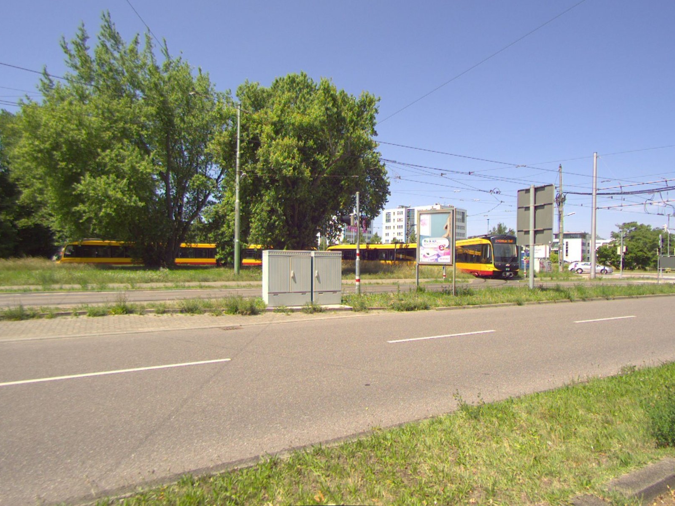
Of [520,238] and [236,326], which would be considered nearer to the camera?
[236,326]

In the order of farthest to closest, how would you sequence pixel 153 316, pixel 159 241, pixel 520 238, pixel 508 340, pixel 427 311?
pixel 159 241 → pixel 520 238 → pixel 427 311 → pixel 153 316 → pixel 508 340

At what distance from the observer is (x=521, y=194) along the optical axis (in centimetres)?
1845

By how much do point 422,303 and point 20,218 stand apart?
68.1 meters

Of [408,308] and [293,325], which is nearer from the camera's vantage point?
[293,325]

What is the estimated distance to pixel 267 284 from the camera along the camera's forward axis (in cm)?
1212

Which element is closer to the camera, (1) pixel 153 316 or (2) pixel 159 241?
(1) pixel 153 316

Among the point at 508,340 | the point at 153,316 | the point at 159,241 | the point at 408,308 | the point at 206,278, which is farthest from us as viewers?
the point at 159,241

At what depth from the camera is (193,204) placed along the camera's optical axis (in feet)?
153

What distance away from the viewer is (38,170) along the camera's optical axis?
33.5 metres

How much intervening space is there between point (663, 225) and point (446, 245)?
177 ft

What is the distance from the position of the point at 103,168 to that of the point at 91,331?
2775cm

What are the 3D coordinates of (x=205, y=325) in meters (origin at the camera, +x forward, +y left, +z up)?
(9.51, 3.03, -1.59)

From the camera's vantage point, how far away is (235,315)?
10882mm

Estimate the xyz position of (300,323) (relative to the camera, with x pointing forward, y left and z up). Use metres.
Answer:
(9.82, 0.89, -1.60)

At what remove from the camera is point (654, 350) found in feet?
22.5

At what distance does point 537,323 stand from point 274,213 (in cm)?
1988

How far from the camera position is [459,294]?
14.4m

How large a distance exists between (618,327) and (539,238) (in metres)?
8.76

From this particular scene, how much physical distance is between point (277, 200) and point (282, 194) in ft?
1.78

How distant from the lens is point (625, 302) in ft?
49.1

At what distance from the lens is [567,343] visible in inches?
292

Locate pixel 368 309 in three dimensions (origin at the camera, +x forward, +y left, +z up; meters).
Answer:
(12.15, -0.89, -1.60)
